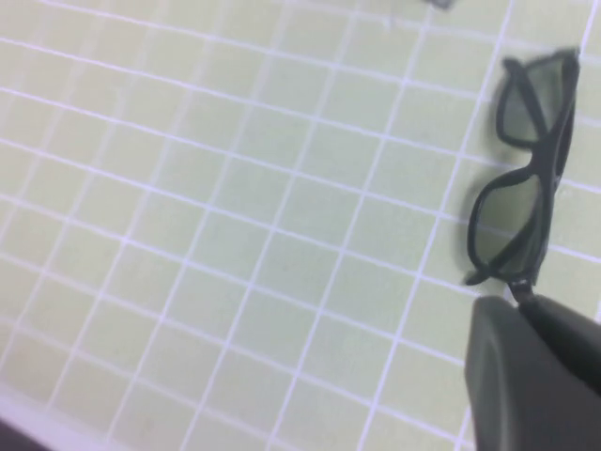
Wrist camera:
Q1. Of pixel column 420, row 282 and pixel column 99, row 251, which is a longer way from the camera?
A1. pixel column 99, row 251

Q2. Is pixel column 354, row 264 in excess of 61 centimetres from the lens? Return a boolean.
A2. false

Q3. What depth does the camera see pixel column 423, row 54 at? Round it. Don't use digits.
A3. thirty-eight centimetres

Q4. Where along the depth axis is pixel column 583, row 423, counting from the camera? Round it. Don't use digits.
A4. seven centimetres

